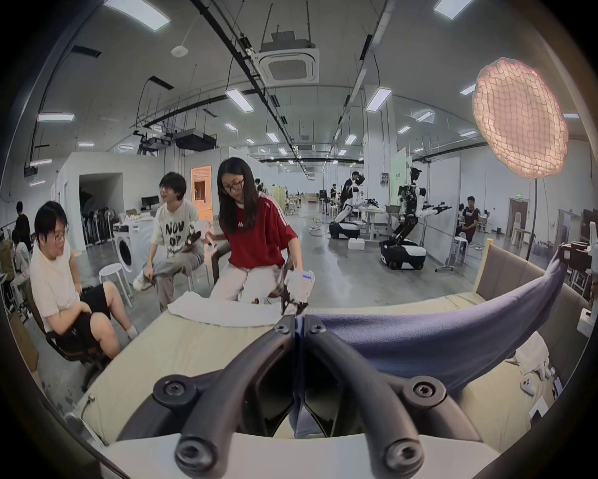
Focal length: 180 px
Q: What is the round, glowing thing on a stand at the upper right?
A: A lamp with a netted cover
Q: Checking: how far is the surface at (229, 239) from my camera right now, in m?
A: 1.09
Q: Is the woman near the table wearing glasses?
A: Yes, she is.
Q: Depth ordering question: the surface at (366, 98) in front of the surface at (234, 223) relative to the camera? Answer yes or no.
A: no
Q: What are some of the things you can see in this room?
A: People, robots, a table, cloths, stools, ceiling lights
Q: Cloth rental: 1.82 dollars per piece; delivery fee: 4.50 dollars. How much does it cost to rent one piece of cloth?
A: Renting one piece of cloth costs 1.82 dollars.
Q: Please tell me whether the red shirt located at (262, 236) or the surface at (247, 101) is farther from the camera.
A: surface at (247, 101)
